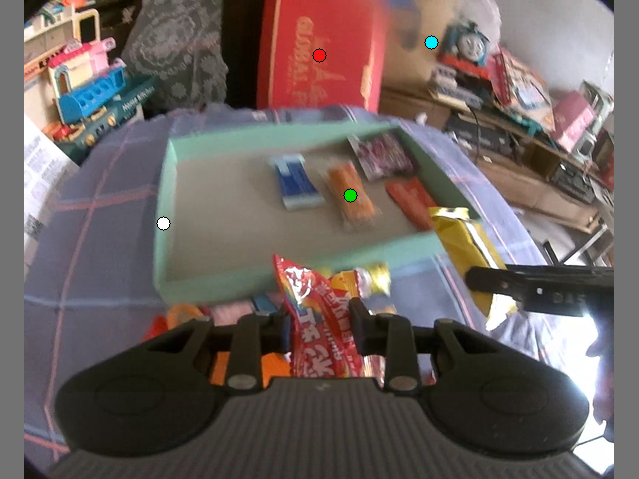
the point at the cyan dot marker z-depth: 0.651 m
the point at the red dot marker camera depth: 0.613 m
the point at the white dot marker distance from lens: 0.261 m
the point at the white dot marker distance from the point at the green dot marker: 0.222 m
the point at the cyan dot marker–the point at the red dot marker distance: 0.379 m
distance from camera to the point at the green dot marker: 0.335 m
